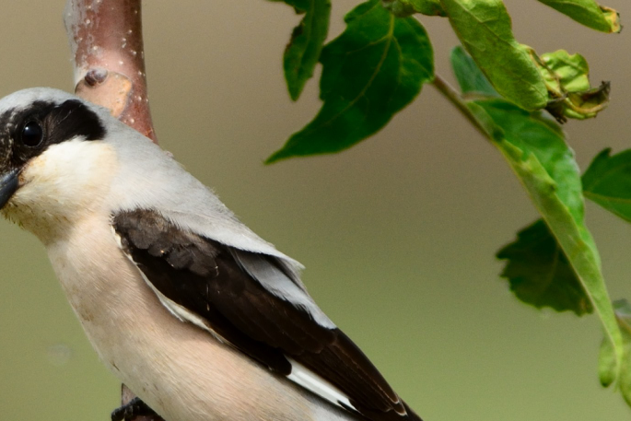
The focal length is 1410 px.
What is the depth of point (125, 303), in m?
0.321
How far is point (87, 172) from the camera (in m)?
0.327
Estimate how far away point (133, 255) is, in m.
0.320
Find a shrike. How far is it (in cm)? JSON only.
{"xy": [212, 331], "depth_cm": 32.2}
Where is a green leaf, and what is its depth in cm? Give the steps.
Location: (553, 199)
Edge pixels: (505, 100), (621, 364)
Size in the image = √((621 - 505)² + (364 - 100)²) = 288 px
Physical size ≈ 5.6 cm
Depth = focal length · physical size / size in the image = 1410 · 5.6 / 288 = 27.4 cm
